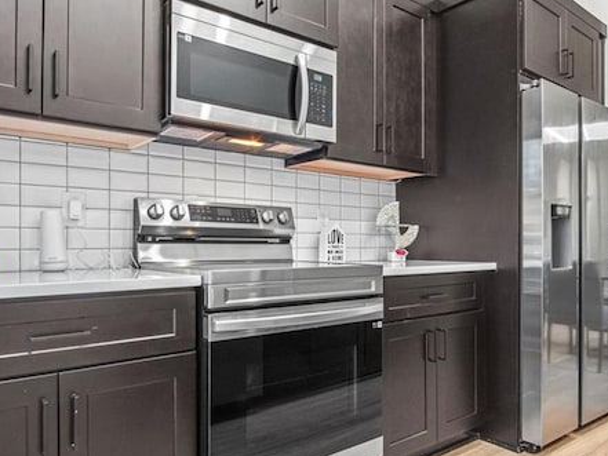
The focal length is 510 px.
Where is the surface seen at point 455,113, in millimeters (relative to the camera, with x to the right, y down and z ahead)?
(806, -607, 2734)

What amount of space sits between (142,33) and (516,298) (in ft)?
6.55

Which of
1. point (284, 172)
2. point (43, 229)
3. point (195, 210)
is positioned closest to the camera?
point (43, 229)

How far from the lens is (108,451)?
138 centimetres

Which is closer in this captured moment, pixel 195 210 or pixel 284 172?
pixel 195 210

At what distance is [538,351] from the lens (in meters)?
2.43

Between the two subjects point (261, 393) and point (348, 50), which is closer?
point (261, 393)

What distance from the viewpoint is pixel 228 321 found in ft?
5.10

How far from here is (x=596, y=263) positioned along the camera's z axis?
2762 millimetres

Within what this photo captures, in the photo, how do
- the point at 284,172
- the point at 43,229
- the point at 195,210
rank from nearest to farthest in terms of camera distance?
the point at 43,229 → the point at 195,210 → the point at 284,172

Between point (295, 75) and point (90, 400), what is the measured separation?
55.9 inches

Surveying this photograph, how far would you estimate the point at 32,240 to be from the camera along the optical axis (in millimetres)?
1800

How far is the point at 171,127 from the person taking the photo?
186cm

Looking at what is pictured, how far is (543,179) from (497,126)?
0.35 meters

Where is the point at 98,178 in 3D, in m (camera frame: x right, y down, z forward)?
(-0.80, -0.19, 1.96)

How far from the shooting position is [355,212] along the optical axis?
2.87 metres

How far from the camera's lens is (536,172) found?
2.43 meters

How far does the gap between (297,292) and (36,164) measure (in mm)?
1051

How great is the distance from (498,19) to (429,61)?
1.24ft

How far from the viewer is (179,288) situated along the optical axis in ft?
5.00

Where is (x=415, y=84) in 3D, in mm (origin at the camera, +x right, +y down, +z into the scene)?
(584, -748, 2694)

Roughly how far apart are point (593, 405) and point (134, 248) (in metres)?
2.54
